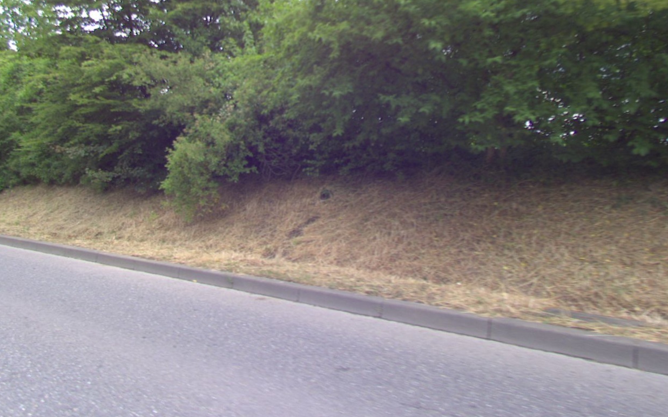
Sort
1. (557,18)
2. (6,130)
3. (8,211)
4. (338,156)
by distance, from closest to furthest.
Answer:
(557,18), (338,156), (8,211), (6,130)

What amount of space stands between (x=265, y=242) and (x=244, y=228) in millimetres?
889

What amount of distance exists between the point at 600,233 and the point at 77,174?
41.2 ft

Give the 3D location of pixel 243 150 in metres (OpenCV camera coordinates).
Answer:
(-1.58, -0.98, 9.28)

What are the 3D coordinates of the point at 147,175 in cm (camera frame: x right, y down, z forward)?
(-417, -70, 1163)

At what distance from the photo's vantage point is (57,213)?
42.5 ft

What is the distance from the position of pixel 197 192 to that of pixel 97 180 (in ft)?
17.5

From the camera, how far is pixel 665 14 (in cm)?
611

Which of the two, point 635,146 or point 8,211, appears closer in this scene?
point 635,146

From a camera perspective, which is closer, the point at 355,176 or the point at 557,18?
the point at 557,18

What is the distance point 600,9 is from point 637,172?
243 centimetres

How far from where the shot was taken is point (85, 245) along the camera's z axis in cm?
891

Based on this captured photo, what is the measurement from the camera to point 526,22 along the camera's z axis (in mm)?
6333

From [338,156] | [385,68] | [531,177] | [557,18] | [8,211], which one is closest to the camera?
[557,18]

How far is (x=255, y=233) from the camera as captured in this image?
8887 mm

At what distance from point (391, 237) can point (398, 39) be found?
9.02ft

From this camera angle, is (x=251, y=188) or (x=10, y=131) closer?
(x=251, y=188)

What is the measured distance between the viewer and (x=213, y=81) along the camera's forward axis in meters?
9.97

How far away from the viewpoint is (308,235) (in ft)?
27.2

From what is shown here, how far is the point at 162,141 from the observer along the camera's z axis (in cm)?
1240

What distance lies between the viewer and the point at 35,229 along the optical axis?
38.3 feet

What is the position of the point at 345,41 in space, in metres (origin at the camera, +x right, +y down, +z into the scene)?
(0.14, -1.98, 6.51)

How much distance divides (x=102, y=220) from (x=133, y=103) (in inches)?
110
